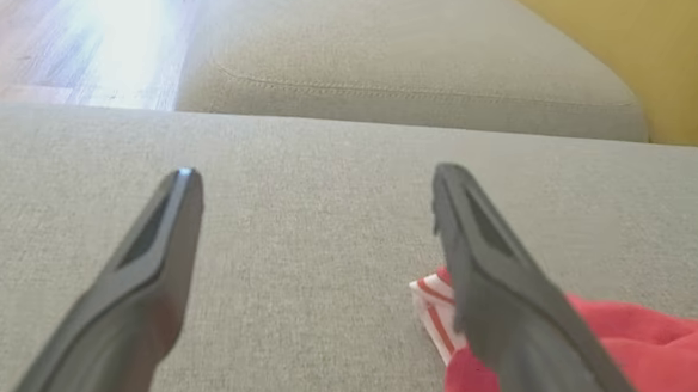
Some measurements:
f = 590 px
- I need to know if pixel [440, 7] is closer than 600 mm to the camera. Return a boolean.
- false
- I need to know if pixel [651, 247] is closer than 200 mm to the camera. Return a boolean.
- false
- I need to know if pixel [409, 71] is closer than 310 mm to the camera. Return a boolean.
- false
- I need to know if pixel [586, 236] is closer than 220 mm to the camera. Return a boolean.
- false
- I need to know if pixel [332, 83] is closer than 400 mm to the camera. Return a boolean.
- false
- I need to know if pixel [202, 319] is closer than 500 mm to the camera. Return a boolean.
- true
